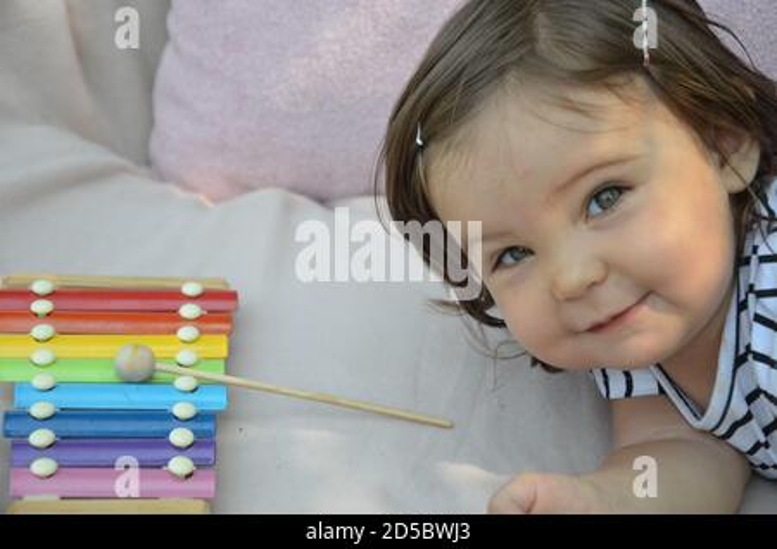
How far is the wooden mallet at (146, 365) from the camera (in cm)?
99.6
